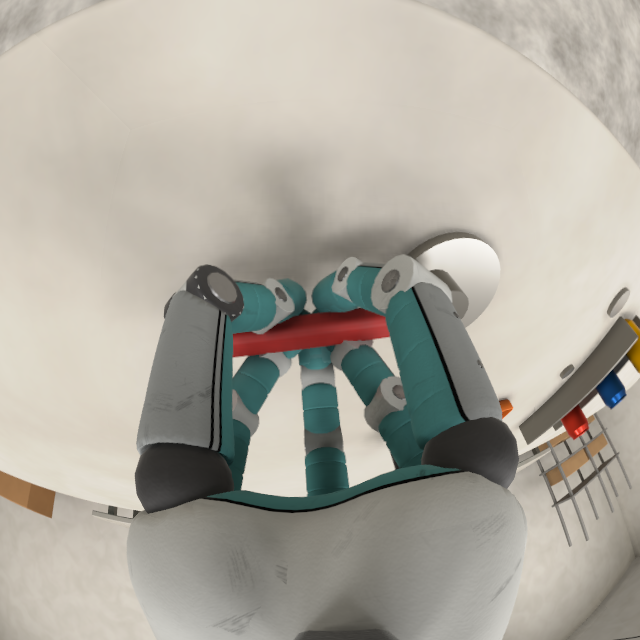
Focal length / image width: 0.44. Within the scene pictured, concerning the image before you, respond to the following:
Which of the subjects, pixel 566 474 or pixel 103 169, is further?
pixel 566 474

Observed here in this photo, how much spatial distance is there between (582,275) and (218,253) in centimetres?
32.9

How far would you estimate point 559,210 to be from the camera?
0.144 metres

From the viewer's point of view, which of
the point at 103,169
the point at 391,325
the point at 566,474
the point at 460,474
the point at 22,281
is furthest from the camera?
the point at 566,474

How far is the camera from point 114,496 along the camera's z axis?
53.0cm

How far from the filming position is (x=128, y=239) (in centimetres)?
12.2

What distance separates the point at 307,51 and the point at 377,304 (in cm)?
10.8

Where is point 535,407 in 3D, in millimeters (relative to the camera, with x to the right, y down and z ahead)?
(460, 187, 457)

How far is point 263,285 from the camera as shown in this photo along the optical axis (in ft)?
0.327

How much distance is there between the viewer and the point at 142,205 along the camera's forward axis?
0.112 meters

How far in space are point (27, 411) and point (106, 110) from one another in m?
0.398

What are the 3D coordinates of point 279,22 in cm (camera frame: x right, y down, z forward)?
(-1.6, -12.0, 6.7)

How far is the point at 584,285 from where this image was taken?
0.209m

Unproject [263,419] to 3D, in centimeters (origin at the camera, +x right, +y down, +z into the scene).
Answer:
(-5.7, 10.0, 26.5)

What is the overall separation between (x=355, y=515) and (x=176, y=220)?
14.1cm

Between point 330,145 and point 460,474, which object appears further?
point 330,145

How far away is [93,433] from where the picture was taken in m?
0.261

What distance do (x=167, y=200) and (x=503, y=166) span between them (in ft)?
0.602

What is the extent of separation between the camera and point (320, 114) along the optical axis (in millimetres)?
100

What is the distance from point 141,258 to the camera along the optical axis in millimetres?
131

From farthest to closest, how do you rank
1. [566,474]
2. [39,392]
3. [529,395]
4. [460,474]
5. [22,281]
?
[566,474], [529,395], [39,392], [22,281], [460,474]

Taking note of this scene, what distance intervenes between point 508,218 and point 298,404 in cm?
23.0
